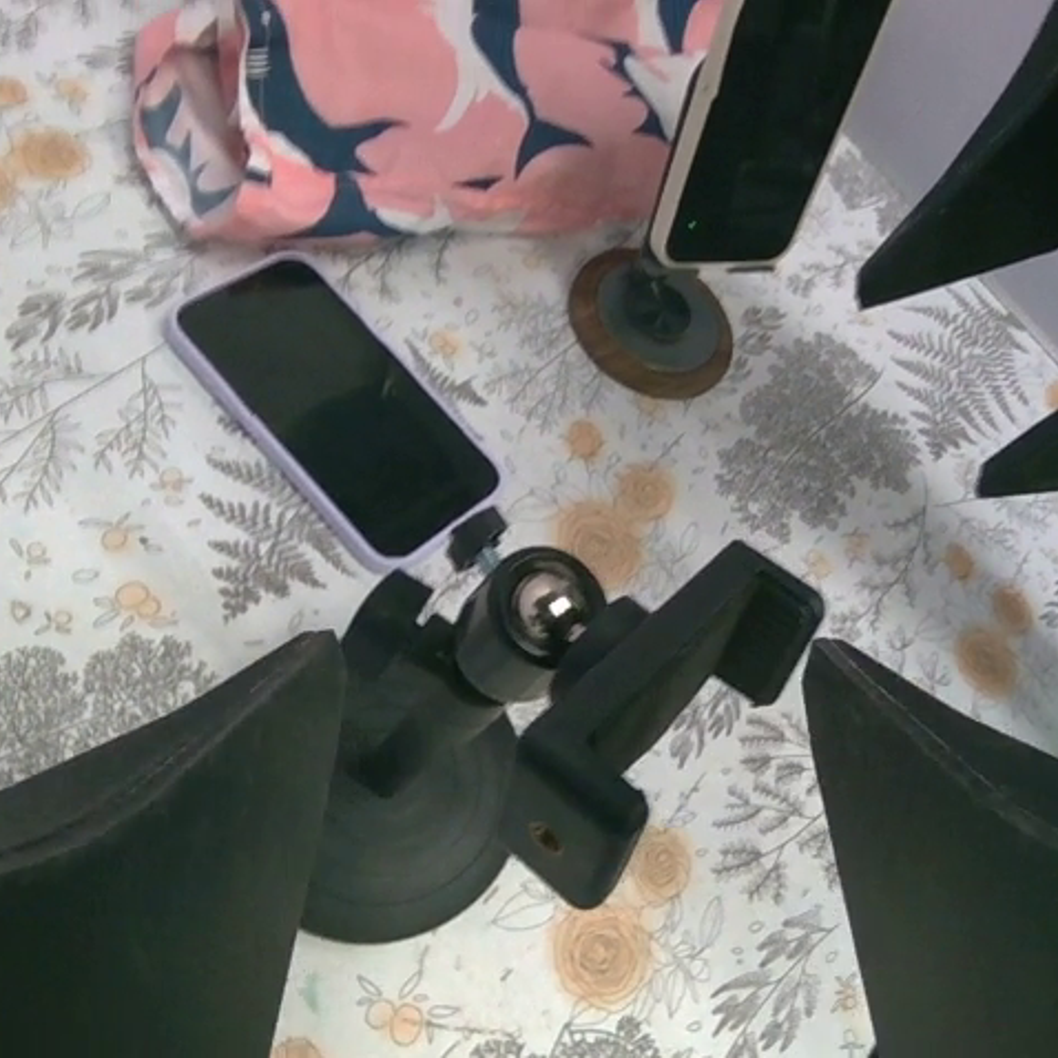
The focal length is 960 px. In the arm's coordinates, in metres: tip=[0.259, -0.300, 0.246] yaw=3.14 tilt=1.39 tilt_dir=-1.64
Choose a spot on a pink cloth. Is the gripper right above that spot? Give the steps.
Pink cloth: at (348, 116)
Going straight down, the gripper lands at: (545, 686)
Gap right in the picture ≈ -0.048 m
Gap up in the picture ≈ 0.333 m
Picture right, in the arm's axes = (cos(yaw), sin(yaw)) = (cos(3.14), sin(3.14)) = (-1.000, 0.002)
Picture up, in the arm's axes = (-sin(yaw), cos(yaw)) = (-0.002, -1.000)
Move = gap right × picture right + gap up × picture up = -0.048 × (-1.000, 0.002) + 0.333 × (-0.002, -1.000) = (0.047, -0.333) m
Target = tip + move = (0.259, -0.300) + (0.047, -0.333) = (0.306, -0.633) m
Length of the move = √(0.047² + (-0.333)²) = 0.336 m
Lined up (within 0.02 m)? 0.336 ≥ 0.02, so no
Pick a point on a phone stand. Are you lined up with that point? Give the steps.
Phone stand: at (647, 317)
Going straight down, the gripper lands at: (545, 686)
Gap right in the picture ≈ 0.118 m
Gap up in the picture ≈ 0.284 m
Picture right, in the arm's axes = (cos(yaw), sin(yaw)) = (cos(3.14), sin(3.14)) = (-1.000, 0.002)
Picture up, in the arm's axes = (-sin(yaw), cos(yaw)) = (-0.002, -1.000)
Move = gap right × picture right + gap up × picture up = 0.118 × (-1.000, 0.002) + 0.284 × (-0.002, -1.000) = (-0.119, -0.284) m
Target = tip + move = (0.259, -0.300) + (-0.119, -0.284) = (0.140, -0.584) m
Length of the move = √((-0.119)² + (-0.284)²) = 0.308 m
Lined up (within 0.02 m)? 0.308 ≥ 0.02, so no
